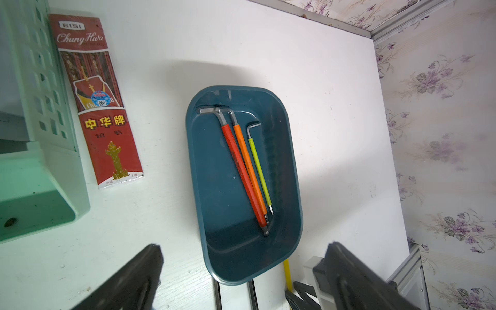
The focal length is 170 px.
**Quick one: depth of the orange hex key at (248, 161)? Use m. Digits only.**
0.310

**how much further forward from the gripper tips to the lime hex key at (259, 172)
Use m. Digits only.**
0.211

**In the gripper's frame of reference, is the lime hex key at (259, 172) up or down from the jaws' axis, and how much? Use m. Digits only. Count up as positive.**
-0.088

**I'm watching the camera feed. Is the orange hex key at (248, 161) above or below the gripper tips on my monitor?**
Above

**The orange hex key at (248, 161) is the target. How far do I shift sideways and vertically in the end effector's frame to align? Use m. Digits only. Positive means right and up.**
[0.007, -0.064]

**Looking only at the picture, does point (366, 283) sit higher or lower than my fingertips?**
Lower

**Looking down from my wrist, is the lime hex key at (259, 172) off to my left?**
No

